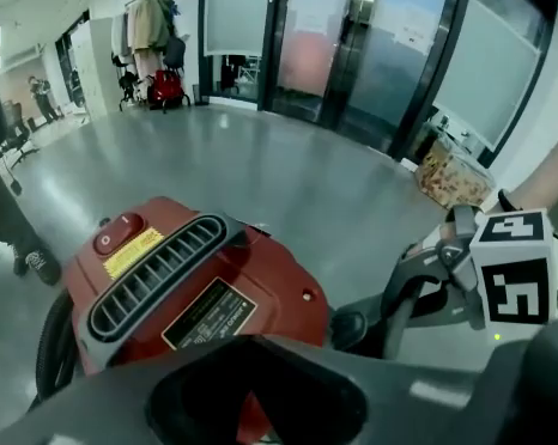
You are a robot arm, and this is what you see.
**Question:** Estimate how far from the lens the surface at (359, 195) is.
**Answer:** 105 cm

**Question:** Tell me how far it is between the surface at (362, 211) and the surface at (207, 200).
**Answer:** 79 cm

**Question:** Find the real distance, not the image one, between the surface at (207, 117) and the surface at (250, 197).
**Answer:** 131 cm

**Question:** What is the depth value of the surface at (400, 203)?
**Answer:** 111 cm

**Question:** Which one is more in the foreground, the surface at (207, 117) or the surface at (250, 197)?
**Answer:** The surface at (250, 197)

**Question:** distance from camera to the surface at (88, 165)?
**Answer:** 88 cm

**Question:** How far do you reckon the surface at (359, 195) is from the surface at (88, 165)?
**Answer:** 189 cm

